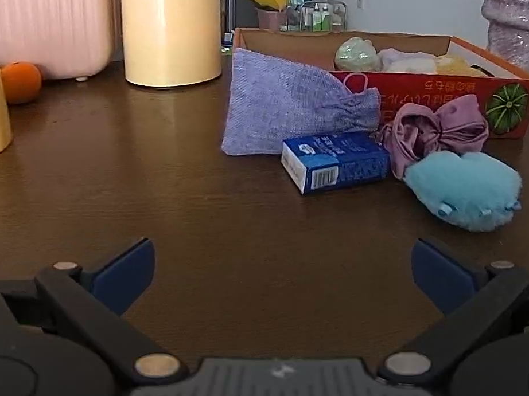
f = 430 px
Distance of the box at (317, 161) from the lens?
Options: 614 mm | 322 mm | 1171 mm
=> 322 mm
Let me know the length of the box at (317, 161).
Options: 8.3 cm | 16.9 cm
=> 8.3 cm
